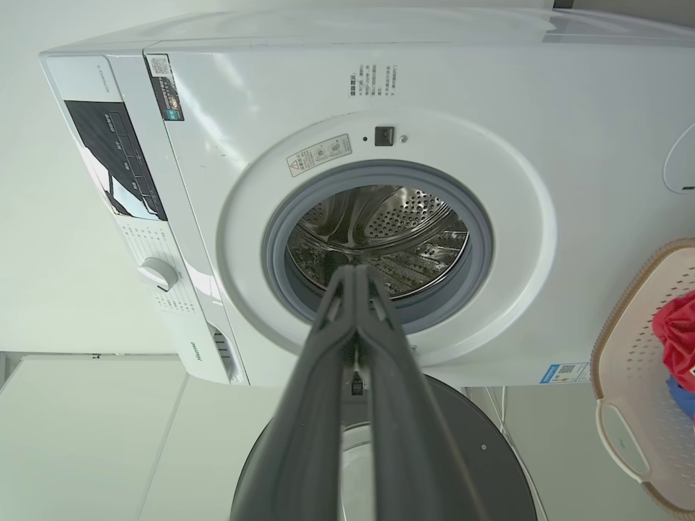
Please report the distance between the lens and the spot at pixel 253,297. -> Approx. 57.6 cm
Who's farther from the camera here, the spot at pixel 330,251 or the spot at pixel 272,243? -> The spot at pixel 330,251
In this picture, how far from the camera is the spot at pixel 120,54? -> Approx. 34.6 cm
Am I right that the spot at pixel 85,326 is closer to the camera than the spot at pixel 284,98, or not? (Y/N) -> N
Tell me how far into the scene the spot at pixel 103,44 sits, measured from the camera. -> Approx. 36.7 cm
How far is it from the spot at pixel 103,44 over to the spot at pixel 284,98? -> Approx. 19.8 cm
